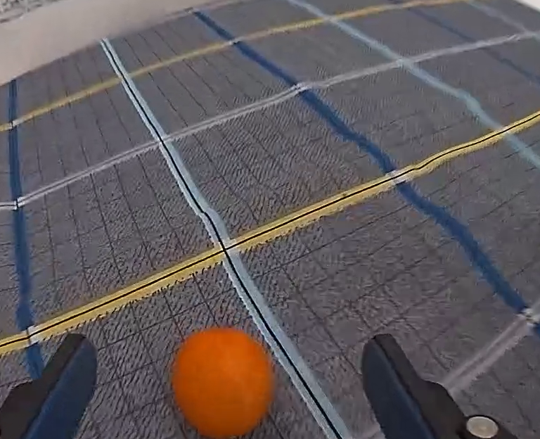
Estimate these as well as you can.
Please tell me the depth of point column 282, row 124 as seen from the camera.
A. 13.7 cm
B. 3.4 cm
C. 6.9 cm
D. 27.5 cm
D
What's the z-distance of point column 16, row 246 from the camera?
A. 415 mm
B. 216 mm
B
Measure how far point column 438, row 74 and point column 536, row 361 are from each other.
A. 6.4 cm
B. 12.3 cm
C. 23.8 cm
C
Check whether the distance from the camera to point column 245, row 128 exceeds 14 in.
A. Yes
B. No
B
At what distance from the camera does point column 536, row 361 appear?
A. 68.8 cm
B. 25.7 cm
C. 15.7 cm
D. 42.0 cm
C
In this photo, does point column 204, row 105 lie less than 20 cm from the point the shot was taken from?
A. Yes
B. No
B
